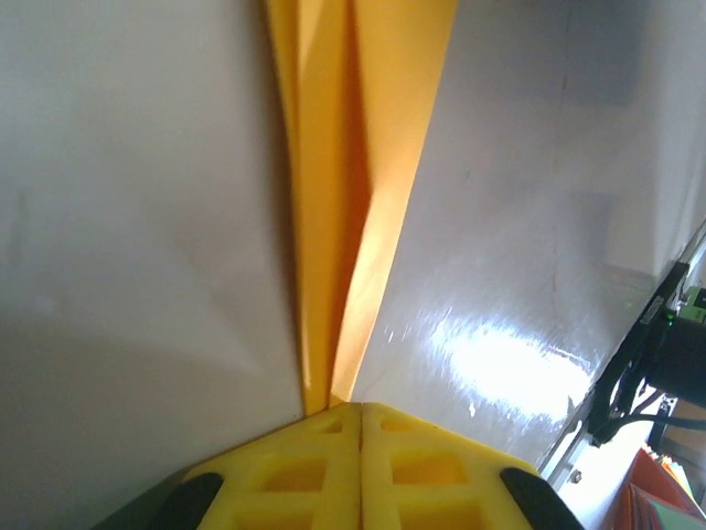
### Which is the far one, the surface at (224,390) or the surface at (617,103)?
the surface at (617,103)

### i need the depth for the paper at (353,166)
~0.072 meters

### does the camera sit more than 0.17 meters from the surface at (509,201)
no

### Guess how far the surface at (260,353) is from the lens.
~0.073 meters

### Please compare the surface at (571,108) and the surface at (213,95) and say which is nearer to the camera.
the surface at (213,95)

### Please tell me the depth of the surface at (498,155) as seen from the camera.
~0.109 meters

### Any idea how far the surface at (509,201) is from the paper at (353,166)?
~0.066 meters

